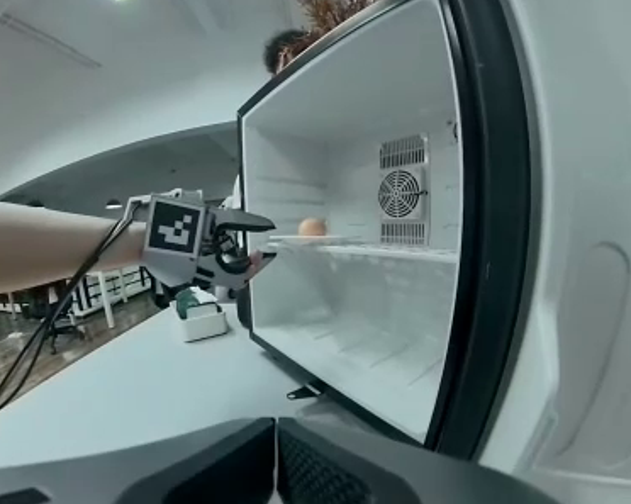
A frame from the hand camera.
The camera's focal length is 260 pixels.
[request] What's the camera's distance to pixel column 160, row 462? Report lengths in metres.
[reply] 0.051
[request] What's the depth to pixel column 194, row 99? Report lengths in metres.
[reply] 2.405
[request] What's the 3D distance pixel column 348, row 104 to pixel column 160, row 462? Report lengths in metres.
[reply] 0.457
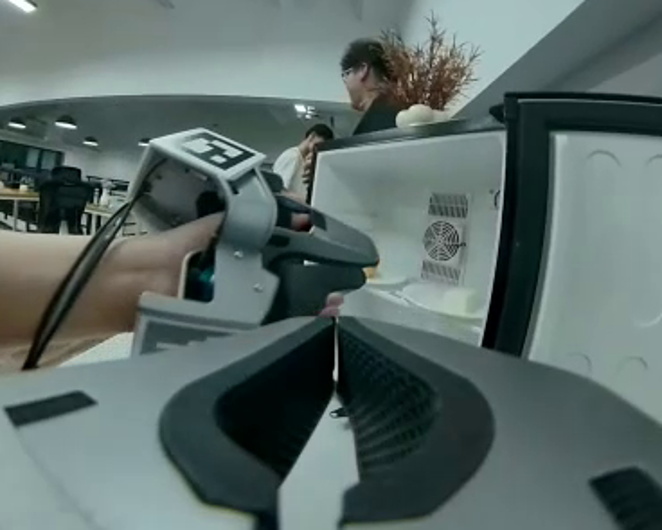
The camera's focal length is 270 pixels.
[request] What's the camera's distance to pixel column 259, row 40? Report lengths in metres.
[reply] 2.222
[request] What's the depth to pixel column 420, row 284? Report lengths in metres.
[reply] 0.534
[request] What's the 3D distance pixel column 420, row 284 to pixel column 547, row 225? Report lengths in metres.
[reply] 0.347
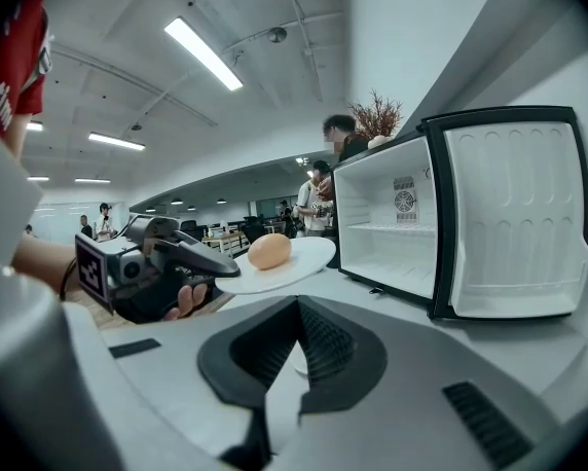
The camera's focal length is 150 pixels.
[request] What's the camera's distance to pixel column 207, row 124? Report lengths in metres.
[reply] 2.951
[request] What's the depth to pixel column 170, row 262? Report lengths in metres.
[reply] 0.160
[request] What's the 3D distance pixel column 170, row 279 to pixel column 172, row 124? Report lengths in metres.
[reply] 4.544
